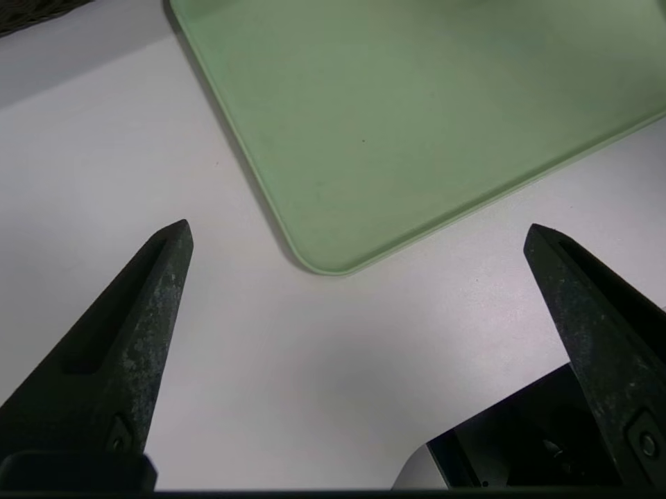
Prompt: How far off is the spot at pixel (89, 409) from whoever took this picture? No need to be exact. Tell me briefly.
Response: The camera is 7 cm from the spot at pixel (89, 409).

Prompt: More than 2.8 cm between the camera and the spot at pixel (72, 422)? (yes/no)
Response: Yes.

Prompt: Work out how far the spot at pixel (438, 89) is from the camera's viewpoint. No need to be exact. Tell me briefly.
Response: Around 36 cm.

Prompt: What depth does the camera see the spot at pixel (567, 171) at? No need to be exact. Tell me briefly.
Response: 37 cm from the camera.

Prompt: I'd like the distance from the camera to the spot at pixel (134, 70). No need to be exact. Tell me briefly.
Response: The depth is 34 cm.

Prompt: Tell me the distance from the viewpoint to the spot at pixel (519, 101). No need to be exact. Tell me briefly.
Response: The depth is 37 cm.

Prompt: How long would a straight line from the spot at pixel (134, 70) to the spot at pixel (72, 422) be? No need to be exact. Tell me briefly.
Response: approx 34 cm

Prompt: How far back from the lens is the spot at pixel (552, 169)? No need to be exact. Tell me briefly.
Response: The spot at pixel (552, 169) sits about 36 cm away.

